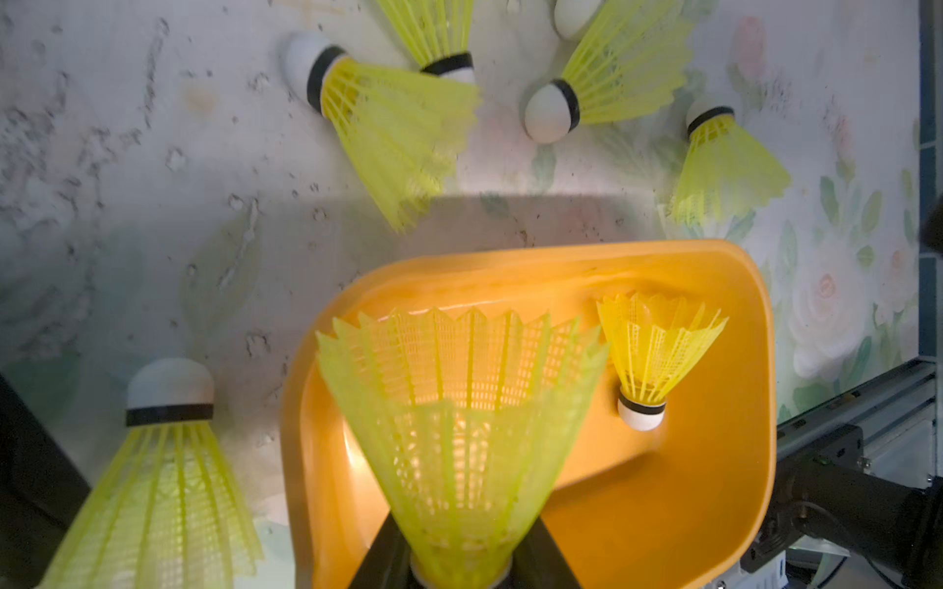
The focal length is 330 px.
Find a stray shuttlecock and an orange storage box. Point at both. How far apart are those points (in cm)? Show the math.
Stray shuttlecock: pixel (624, 72), depth: about 17.5 cm
Orange storage box: pixel (656, 506), depth: about 21.3 cm
Difference in the image plane: about 23.9 cm
Depth difference = 21.3 - 17.5 = 3.8 cm
Total distance = sqrt(difference in the image plane^2 + depth difference^2) = sqrt(23.9^2 + 3.8^2) = 24.2 cm
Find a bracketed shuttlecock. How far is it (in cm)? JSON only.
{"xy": [659, 332], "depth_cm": 16.9}
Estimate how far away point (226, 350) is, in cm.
14.6
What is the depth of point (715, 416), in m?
0.20
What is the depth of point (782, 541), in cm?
28.4
